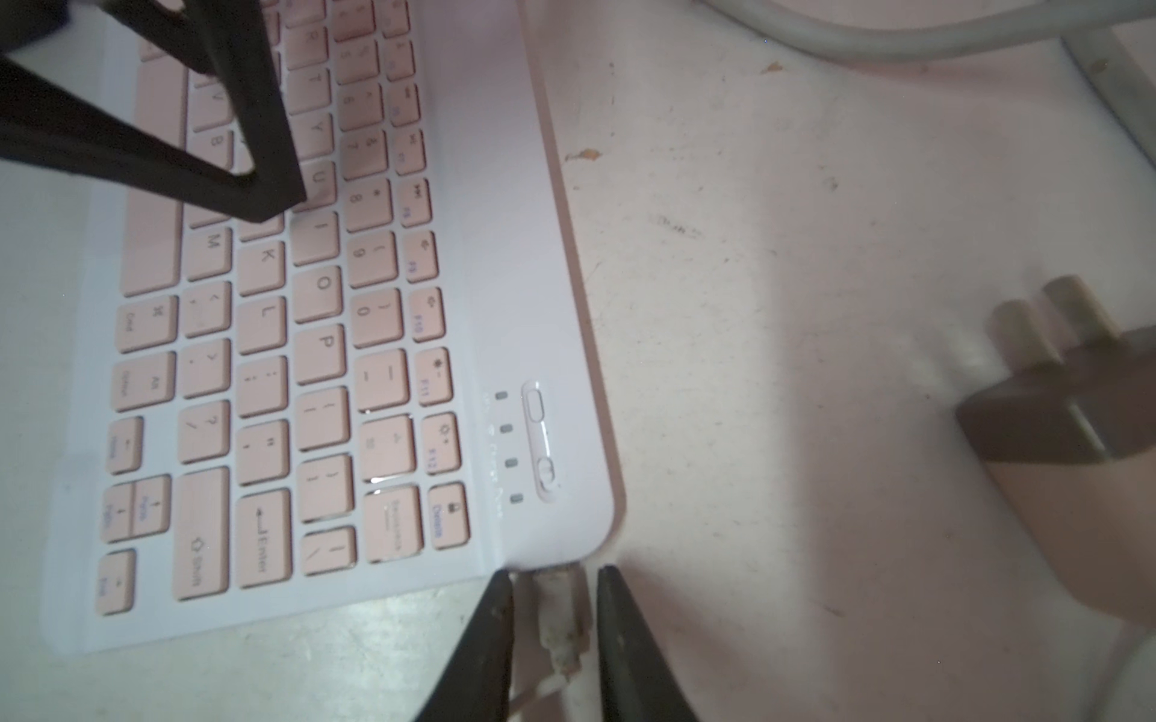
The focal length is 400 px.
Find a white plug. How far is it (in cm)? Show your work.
Position in the image: (558, 615)
Endpoints: (538, 625), (584, 620)
Span in pixels = sqrt((584 - 538)^2 + (625 - 620)^2) = 46 px
Real span: about 1.1 cm
Distance = focal length * real span / span in pixels = 400 * 1.1 / 46 = 9.6 cm
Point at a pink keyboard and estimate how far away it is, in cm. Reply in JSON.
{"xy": [501, 251], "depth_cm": 11.7}
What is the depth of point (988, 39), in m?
0.103
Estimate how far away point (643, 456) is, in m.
0.101
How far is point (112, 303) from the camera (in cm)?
12.5
